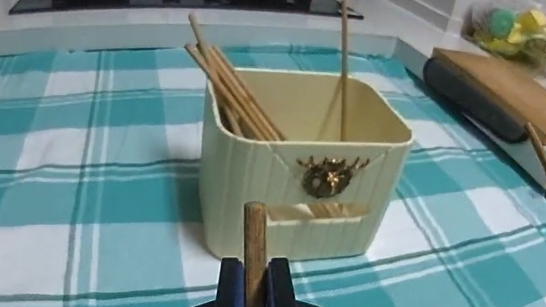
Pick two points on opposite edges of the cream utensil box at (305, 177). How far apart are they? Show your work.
True size ≈ 17.7 cm
Edges: (303, 259), (308, 72)
Apparent size = √((308 - 303)² + (259 - 72)²) = 187 px
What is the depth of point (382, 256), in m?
0.379
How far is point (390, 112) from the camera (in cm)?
35.9
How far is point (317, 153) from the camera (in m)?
0.294
